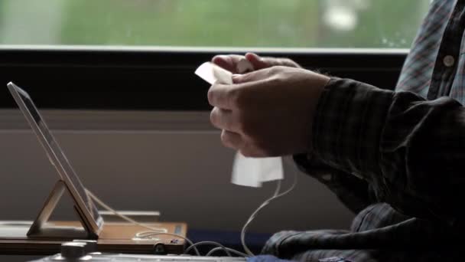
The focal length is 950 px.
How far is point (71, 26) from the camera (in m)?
1.886
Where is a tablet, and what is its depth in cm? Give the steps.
Pixel: (57, 158)
Edges: (10, 82), (99, 230)
Apparent size = √((99 - 10)² + (230 - 82)²) = 173 px
Physical size ≈ 24.9 cm
Distance from the camera = focal length × physical size / apparent size = 950 × 24.9 / 173 = 136.7 cm
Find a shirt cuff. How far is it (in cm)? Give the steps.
Pixel: (350, 126)
Edges: (347, 171), (354, 80)
Apparent size = √((354 - 347)² + (171 - 80)²) = 91 px
Physical size ≈ 10.6 cm
Distance from the camera = focal length × physical size / apparent size = 950 × 10.6 / 91 = 110.7 cm
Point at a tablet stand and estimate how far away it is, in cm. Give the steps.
Pixel: (55, 229)
Edges: (41, 209), (96, 238)
Apparent size = √((96 - 41)² + (238 - 209)²) = 62 px
Physical size ≈ 8.9 cm
Distance from the camera = focal length × physical size / apparent size = 950 × 8.9 / 62 = 136.4 cm
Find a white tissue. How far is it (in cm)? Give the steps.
Pixel: (241, 162)
Edges: (213, 63), (261, 185)
Apparent size = √((261 - 213)² + (185 - 63)²) = 131 px
Physical size ≈ 19.9 cm
Distance from the camera = focal length × physical size / apparent size = 950 × 19.9 / 131 = 144.3 cm
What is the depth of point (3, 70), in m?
1.820
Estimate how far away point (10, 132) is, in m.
1.782
